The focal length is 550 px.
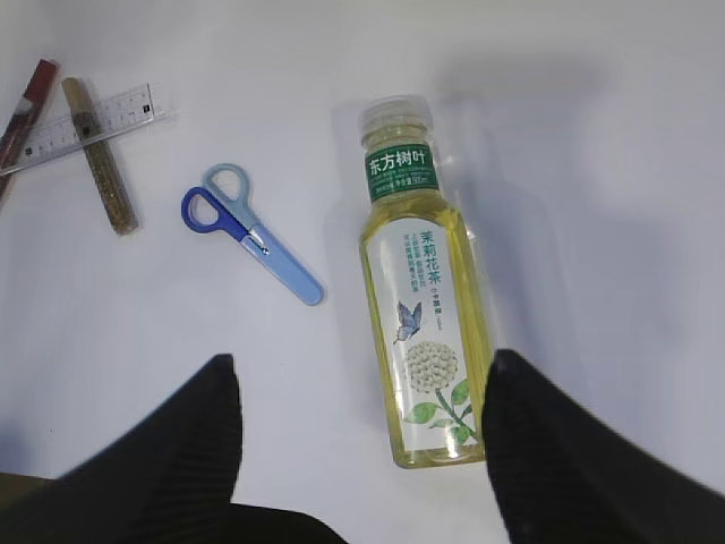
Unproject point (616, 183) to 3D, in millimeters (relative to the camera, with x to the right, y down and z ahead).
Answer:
(149, -40, 332)

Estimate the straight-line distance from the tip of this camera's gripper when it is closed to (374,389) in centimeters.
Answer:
23.7

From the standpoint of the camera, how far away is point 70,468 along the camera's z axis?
391 millimetres

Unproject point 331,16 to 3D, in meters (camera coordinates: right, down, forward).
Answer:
(-0.024, -0.163, 0.390)

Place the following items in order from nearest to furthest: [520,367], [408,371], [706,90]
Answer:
[520,367]
[408,371]
[706,90]

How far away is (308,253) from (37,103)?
0.815 feet

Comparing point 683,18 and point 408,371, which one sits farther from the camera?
point 683,18

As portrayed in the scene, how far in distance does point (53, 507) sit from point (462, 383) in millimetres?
232

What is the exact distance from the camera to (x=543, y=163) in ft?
1.127

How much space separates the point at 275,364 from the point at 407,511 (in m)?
0.121

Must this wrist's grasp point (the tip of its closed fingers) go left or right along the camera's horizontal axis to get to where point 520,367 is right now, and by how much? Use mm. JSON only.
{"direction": "right", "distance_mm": 31}

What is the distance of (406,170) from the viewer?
311mm

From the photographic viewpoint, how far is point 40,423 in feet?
1.318

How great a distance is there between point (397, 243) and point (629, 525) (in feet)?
0.776

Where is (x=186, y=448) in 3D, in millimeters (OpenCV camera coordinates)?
(-27, 30, 86)

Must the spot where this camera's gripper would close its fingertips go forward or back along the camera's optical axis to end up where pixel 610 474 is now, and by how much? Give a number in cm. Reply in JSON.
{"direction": "back", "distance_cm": 4.8}

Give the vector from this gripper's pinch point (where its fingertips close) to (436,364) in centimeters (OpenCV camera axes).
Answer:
(3.7, 3.2, 16.1)

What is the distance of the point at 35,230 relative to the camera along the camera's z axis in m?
0.423

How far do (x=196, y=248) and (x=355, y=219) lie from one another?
116 mm

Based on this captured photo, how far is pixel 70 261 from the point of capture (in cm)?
41.3

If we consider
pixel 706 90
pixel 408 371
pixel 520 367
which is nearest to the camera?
pixel 520 367

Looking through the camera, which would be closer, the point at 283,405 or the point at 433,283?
the point at 433,283

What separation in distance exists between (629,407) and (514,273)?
0.097 metres

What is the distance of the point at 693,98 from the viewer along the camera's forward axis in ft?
1.078

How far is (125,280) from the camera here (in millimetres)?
400

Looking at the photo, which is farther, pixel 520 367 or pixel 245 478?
pixel 245 478

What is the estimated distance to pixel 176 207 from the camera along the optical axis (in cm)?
39.8
